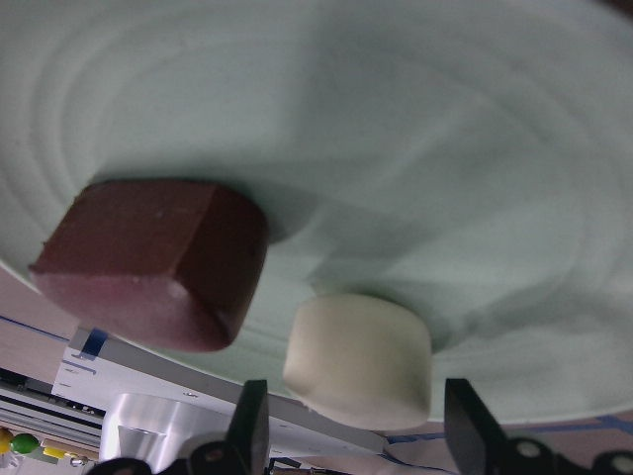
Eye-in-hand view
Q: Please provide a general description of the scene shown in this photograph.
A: A pale plate holds a dark maroon, block-shaped item and a smaller cream-coloured, rounded item. Two black gripper fingers are visible at the lower edge of the view. A shiny metal object and some equipment can be seen beyond the plate at the lower left.
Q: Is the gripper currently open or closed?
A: The gripper is open.
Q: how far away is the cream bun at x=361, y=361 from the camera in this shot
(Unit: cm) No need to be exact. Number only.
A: 14
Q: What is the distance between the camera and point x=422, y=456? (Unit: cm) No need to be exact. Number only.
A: 40
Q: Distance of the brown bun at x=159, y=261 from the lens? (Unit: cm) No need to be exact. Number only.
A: 10
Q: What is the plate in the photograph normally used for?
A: Holding or serving food
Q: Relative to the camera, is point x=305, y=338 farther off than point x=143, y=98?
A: Yes.
